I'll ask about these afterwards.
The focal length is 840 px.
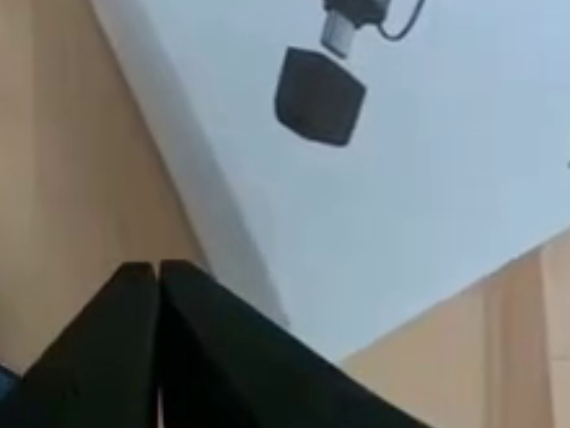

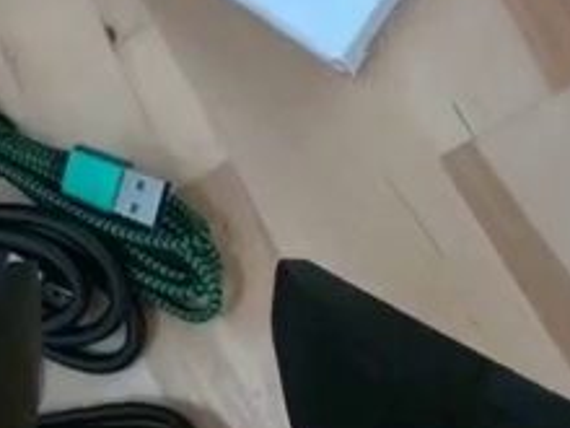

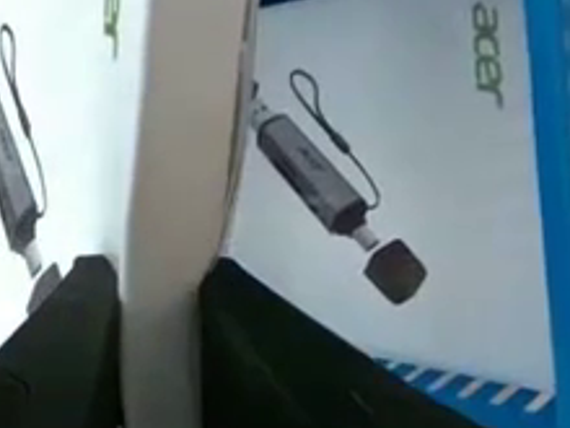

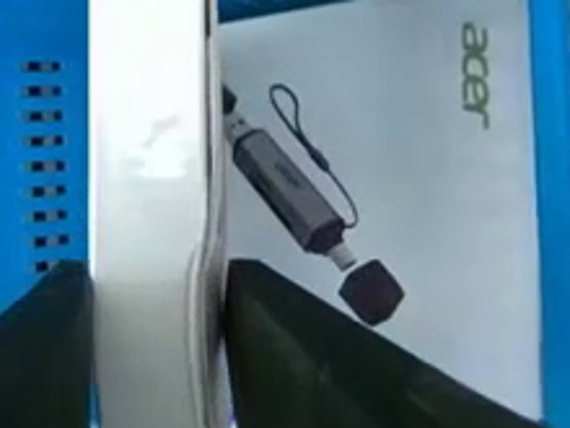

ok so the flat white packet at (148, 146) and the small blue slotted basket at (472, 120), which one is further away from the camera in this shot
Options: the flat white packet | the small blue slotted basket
the small blue slotted basket
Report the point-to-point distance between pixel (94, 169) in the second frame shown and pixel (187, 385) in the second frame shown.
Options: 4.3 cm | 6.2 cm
6.2 cm
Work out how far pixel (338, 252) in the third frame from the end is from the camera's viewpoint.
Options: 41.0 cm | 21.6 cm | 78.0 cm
21.6 cm
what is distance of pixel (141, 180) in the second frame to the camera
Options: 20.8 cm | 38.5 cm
20.8 cm
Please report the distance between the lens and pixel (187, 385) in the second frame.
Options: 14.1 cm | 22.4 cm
22.4 cm
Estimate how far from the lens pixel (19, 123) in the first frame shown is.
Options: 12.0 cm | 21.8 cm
12.0 cm
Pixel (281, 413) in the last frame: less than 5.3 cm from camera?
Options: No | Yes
No
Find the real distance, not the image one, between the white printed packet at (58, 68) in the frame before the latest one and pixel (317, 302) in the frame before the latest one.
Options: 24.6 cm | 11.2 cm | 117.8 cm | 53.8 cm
11.2 cm
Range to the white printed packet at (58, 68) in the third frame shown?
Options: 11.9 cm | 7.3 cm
11.9 cm
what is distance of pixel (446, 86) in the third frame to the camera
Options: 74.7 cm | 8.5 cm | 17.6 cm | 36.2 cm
17.6 cm
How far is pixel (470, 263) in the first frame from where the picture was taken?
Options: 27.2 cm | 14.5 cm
14.5 cm
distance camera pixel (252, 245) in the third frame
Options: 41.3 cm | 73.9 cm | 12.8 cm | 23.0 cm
23.0 cm
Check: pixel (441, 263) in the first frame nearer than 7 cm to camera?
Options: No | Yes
No
